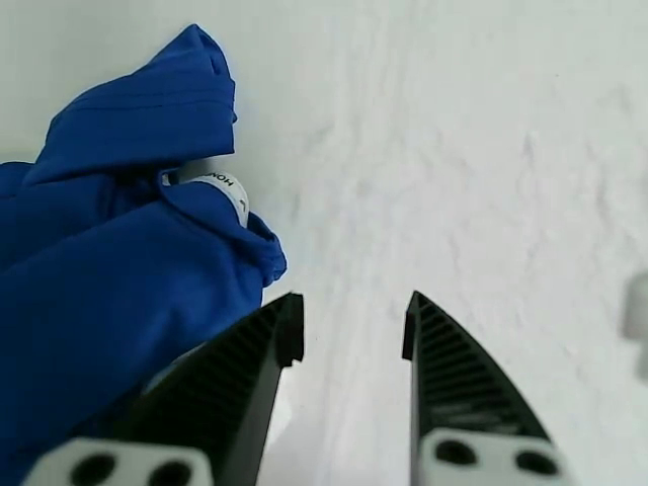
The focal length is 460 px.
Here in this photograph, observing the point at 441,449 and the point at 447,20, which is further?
the point at 447,20

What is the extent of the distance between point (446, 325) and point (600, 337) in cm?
13.4

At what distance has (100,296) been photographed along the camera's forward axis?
185 mm

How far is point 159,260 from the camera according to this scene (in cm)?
18.8

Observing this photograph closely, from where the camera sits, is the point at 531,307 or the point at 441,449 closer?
the point at 441,449

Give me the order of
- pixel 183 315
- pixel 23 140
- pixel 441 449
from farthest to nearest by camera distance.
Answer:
pixel 23 140, pixel 183 315, pixel 441 449

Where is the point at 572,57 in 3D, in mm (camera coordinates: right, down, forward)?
(113, -85, 209)

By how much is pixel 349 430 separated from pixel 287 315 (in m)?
0.127

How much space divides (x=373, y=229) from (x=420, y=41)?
92mm

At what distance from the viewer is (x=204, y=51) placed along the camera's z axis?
8.54 inches

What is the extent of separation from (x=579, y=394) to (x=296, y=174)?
16.8 centimetres

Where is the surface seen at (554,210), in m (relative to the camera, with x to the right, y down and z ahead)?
(0.106, -0.015, 0.211)

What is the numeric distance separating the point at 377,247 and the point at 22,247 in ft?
0.511

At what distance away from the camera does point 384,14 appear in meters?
0.221

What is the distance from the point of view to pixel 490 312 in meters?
0.215

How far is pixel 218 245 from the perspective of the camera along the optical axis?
191 mm

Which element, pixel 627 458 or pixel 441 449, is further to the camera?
pixel 627 458

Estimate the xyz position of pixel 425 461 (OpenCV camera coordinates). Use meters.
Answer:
(0.016, 0.034, 0.073)

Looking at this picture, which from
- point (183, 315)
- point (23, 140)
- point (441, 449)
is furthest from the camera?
point (23, 140)

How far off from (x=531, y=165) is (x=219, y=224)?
0.471 ft

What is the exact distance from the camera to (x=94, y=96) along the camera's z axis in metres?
0.209

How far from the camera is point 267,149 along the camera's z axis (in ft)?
0.752

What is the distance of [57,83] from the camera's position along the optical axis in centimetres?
24.5
